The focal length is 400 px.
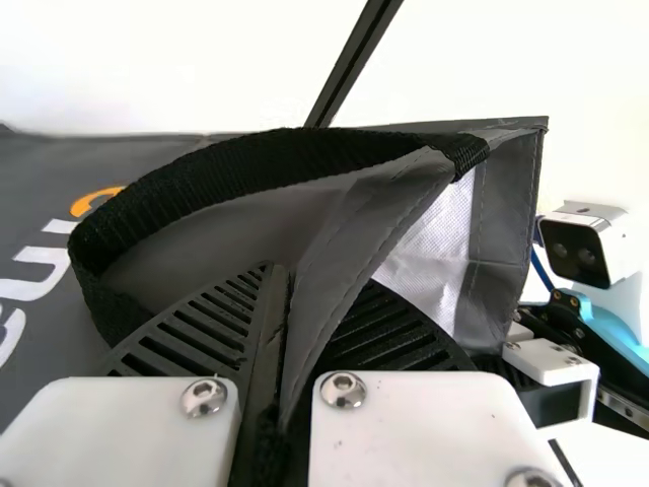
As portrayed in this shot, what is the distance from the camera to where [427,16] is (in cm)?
42.7

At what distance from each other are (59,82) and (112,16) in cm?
7.5

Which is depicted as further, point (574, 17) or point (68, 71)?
point (574, 17)

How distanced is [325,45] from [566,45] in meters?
0.41

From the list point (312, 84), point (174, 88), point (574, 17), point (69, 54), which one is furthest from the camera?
point (574, 17)

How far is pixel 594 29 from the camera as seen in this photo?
558mm

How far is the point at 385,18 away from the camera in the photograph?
0.41 meters

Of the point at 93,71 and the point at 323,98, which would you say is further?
the point at 323,98

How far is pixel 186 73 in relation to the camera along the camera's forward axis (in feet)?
1.19

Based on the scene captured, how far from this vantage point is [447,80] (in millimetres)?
554

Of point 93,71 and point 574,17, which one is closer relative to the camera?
point 93,71

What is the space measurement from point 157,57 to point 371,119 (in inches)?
12.31

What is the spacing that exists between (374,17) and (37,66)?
0.999 feet

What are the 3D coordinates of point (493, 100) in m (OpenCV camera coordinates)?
(0.286, -0.230, 0.665)

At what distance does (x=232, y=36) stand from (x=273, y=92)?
91 mm

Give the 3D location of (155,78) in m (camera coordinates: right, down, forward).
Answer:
(-0.152, -0.143, 0.354)

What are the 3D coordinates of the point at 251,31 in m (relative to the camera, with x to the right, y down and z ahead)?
(-0.065, -0.184, 0.353)

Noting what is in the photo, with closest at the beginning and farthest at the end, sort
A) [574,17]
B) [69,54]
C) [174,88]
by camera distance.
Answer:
1. [69,54]
2. [174,88]
3. [574,17]

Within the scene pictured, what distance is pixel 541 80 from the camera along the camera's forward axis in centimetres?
62.9

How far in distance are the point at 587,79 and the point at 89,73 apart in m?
0.68

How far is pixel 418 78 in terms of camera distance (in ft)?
1.72

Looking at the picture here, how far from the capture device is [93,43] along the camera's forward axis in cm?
30.2

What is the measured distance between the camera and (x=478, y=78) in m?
0.58
